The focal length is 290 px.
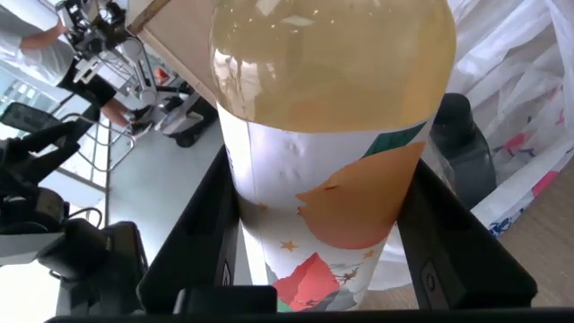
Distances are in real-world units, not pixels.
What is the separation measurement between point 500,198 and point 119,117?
9.301 ft

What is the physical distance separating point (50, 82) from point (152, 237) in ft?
4.78

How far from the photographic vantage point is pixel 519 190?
0.763ft

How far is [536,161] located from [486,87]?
0.539ft

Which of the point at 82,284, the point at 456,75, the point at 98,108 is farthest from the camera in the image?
the point at 98,108

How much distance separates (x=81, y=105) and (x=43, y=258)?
2.57m

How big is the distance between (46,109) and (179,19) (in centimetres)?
302.2

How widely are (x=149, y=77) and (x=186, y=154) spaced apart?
1.872 ft

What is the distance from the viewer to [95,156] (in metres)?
2.95

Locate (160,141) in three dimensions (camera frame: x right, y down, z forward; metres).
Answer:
(-1.047, -0.159, 2.452)

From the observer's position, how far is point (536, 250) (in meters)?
0.26

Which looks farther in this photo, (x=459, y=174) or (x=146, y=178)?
(x=146, y=178)

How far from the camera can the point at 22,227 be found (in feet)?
1.26

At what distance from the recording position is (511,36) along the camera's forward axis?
0.32 metres

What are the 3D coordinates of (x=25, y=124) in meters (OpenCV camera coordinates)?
(-2.232, -0.309, 2.492)

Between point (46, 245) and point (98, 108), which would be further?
point (98, 108)

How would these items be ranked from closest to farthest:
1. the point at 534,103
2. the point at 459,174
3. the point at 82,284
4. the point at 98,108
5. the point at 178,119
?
1. the point at 459,174
2. the point at 534,103
3. the point at 82,284
4. the point at 178,119
5. the point at 98,108

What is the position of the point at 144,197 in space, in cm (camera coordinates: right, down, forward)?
(-101.8, 27.1, 210.7)

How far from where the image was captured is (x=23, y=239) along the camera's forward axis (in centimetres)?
38.8

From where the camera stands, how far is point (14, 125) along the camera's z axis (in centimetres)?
248.1

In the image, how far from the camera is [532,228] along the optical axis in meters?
0.27

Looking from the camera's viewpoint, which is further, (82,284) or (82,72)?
(82,72)

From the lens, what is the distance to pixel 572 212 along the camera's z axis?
260 millimetres
